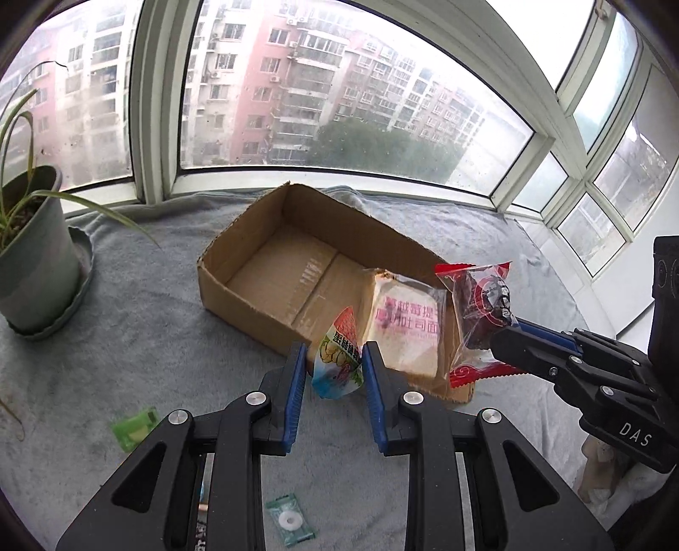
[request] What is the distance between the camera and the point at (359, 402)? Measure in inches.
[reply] Looking through the camera, the point at (359, 402) is about 8.6 in away.
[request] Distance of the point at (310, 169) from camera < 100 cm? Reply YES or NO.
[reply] YES
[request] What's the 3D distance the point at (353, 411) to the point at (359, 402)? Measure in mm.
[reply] The real-world distance between the point at (353, 411) and the point at (359, 402) is approximately 11 mm.
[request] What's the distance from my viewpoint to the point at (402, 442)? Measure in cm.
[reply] The point at (402, 442) lies at roughly 6.3 cm from the camera.
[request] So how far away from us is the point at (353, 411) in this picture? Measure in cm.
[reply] From the lens, the point at (353, 411) is about 21.3 cm away.
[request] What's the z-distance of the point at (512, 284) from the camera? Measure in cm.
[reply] From where the picture was taken, the point at (512, 284) is about 45.8 cm away.
